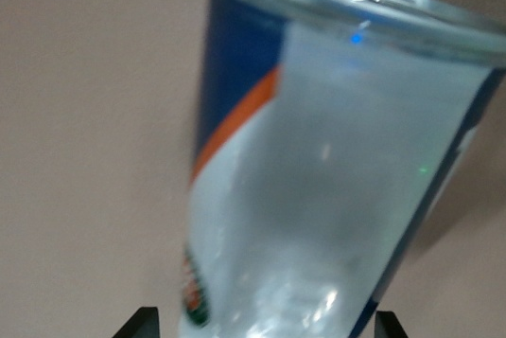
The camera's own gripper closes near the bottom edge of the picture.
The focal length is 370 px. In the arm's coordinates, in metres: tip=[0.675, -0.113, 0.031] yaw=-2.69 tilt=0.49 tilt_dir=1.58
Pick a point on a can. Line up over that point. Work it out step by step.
Can: pixel (349, 84)
Going straight down, the gripper lands at: (267, 331)
Gap right in the picture ≈ 0.028 m
Gap up in the picture ≈ 0.106 m
Picture right, in the arm's axes = (cos(yaw), sin(yaw)) = (cos(-2.69), sin(-2.69)) = (-0.900, -0.436)
Picture up, in the arm's axes = (-sin(yaw), cos(yaw)) = (0.436, -0.900)
Move = gap right × picture right + gap up × picture up = 0.028 × (-0.900, -0.436) + 0.106 × (0.436, -0.900) = (0.021, -0.108) m
New position = tip + move = (0.675, -0.113) + (0.021, -0.108) = (0.696, -0.221) m
Distance to move = √(0.021² + (-0.108)²) = 0.110 m
Lined up already (within 0.02 m)? 0.110 ≥ 0.02, so no
